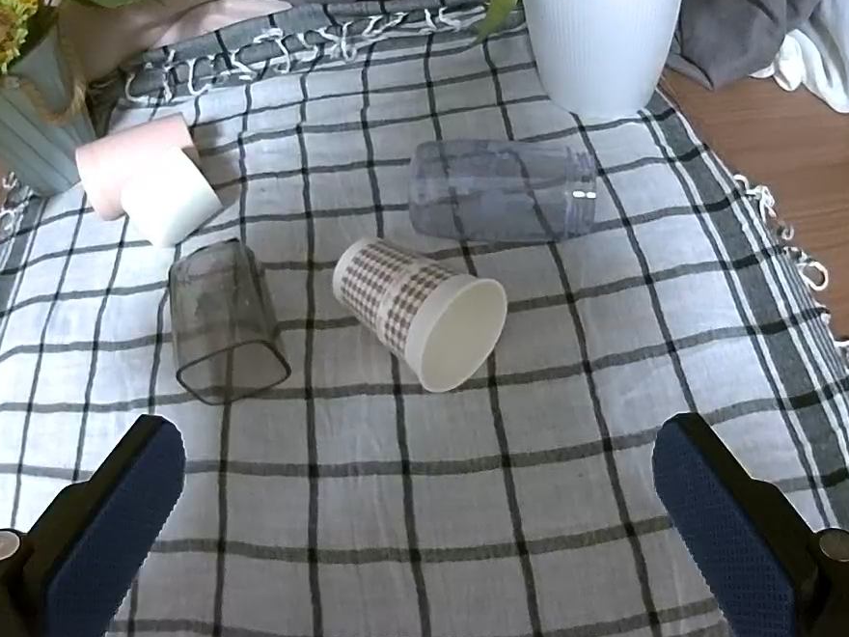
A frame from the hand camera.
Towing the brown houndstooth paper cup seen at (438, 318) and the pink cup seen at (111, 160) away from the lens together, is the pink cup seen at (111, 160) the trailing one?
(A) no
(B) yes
A
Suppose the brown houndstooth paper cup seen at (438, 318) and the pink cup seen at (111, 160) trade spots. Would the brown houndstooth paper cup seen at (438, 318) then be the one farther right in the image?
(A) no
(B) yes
A
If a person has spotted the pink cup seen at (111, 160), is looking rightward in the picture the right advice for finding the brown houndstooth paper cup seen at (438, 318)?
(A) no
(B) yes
B
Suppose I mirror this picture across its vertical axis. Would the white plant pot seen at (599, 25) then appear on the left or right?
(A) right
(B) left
B
